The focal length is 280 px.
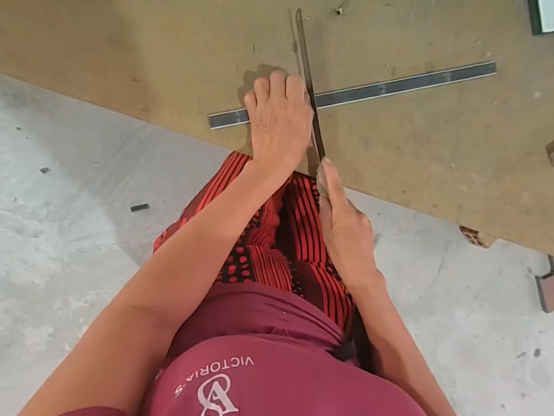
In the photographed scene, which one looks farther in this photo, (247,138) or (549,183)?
(549,183)

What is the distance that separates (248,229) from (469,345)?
1.216m

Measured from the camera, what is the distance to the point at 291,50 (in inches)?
14.50

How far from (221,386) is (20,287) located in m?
1.049

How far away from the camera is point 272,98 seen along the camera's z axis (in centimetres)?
33.4

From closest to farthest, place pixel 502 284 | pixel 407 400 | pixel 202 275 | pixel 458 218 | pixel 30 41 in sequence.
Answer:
1. pixel 407 400
2. pixel 202 275
3. pixel 30 41
4. pixel 458 218
5. pixel 502 284

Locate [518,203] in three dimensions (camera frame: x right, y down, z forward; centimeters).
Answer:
(38.0, -0.6, 44.1)

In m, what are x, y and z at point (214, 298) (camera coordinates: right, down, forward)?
(-0.069, 0.101, 0.312)

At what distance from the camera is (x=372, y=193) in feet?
1.311

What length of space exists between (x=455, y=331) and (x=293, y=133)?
1.194m

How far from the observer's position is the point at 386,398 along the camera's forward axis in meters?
0.221

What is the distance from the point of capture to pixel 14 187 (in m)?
0.846

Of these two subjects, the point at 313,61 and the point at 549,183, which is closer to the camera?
the point at 313,61

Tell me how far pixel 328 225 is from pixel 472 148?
25.8 centimetres

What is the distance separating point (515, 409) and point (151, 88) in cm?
176.3

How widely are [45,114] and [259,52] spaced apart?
833 millimetres

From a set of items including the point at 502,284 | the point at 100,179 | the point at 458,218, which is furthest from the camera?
the point at 502,284

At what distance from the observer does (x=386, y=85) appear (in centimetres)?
38.2

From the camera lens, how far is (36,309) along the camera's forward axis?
2.952ft

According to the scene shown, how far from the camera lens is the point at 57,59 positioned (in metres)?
0.331

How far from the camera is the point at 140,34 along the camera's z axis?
341mm

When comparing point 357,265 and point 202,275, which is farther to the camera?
point 357,265

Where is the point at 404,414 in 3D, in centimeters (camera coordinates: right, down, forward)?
(9.6, 15.6, 21.1)
